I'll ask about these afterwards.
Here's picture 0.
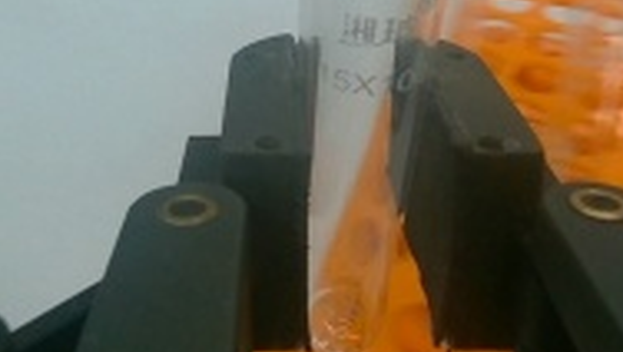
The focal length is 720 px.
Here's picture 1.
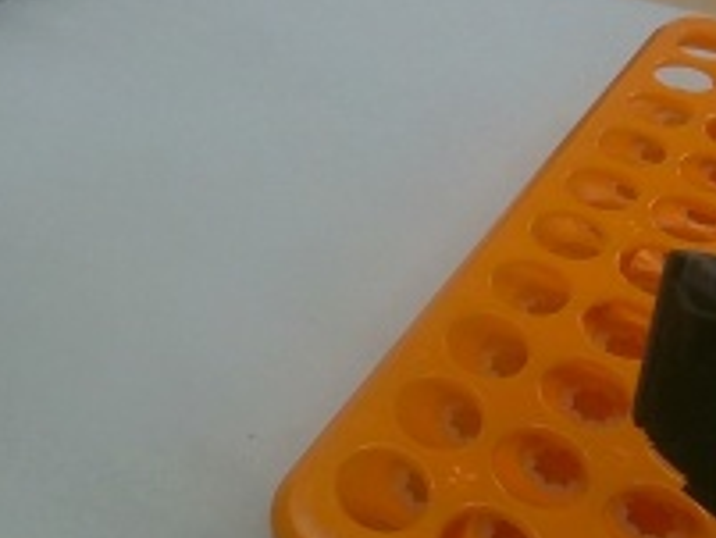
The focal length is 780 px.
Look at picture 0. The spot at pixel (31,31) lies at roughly 38 cm from the camera.
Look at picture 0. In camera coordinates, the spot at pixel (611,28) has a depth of 28 cm.
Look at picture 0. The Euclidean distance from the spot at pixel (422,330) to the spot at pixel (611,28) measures 16 cm.
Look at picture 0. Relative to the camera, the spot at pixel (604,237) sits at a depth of 7 cm.
